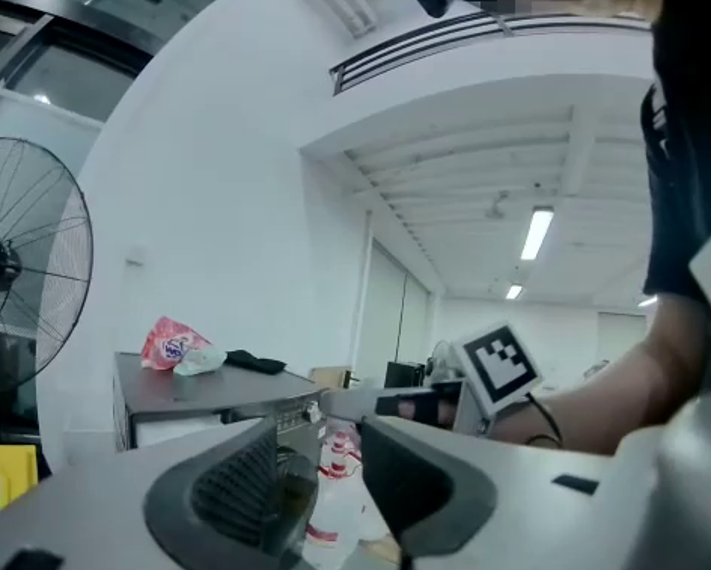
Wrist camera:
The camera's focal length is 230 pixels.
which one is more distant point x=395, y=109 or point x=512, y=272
Point x=512, y=272
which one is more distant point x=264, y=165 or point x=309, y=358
Point x=309, y=358
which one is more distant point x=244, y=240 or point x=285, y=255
Point x=285, y=255
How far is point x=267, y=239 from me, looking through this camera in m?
1.45 metres
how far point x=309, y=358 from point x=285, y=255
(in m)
0.87 metres
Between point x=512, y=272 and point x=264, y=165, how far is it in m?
4.71 metres
